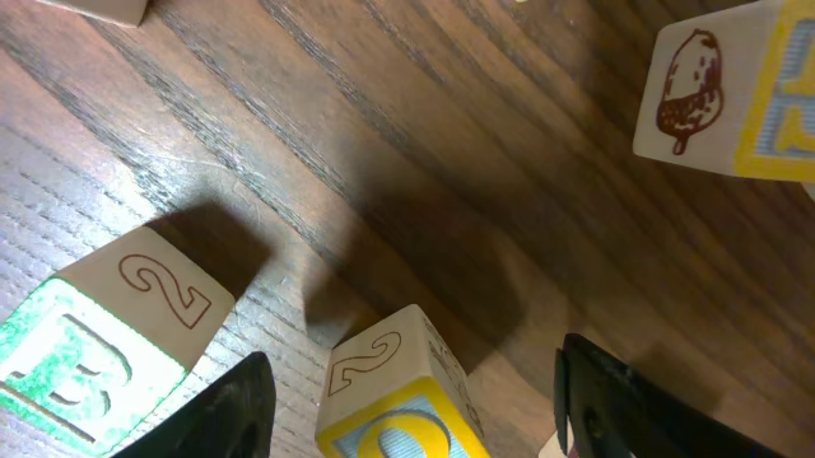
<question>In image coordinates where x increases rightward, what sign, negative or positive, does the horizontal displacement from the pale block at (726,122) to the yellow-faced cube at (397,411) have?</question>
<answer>negative</answer>
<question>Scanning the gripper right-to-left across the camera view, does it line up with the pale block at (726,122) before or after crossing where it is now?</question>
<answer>before</answer>
